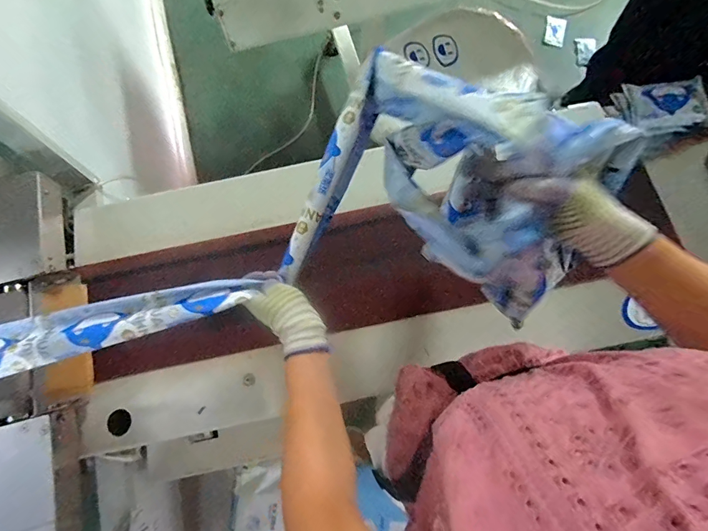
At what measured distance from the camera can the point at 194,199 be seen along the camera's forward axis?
2.205 ft

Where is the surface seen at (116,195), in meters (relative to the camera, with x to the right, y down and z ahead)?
(-0.556, -0.163, 0.881)

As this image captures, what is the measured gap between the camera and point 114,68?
110.2cm

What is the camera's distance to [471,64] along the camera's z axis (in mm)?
1093

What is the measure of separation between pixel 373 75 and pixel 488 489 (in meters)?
0.445

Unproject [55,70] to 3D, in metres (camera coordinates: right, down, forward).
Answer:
(-0.653, -0.426, 0.819)

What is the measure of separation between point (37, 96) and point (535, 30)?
1.819 m

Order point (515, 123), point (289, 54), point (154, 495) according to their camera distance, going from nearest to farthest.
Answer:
1. point (515, 123)
2. point (154, 495)
3. point (289, 54)

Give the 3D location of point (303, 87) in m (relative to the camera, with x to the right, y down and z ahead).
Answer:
(-0.214, -0.744, 1.631)

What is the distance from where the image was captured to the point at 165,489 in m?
0.779

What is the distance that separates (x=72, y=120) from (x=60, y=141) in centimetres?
10.1

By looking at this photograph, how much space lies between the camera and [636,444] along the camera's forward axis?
22.3cm

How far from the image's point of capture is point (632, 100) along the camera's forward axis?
75.5cm

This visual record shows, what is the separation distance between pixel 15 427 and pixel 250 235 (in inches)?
17.07

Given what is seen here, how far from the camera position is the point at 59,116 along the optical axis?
0.777 meters

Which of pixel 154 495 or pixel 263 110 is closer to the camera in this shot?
pixel 154 495

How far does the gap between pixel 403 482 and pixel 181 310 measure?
0.340 metres

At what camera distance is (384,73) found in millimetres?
464

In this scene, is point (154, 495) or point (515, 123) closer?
point (515, 123)

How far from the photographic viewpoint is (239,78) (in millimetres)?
1575

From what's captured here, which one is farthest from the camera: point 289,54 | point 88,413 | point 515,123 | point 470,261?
point 289,54

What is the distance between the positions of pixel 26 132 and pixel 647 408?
2.998 feet
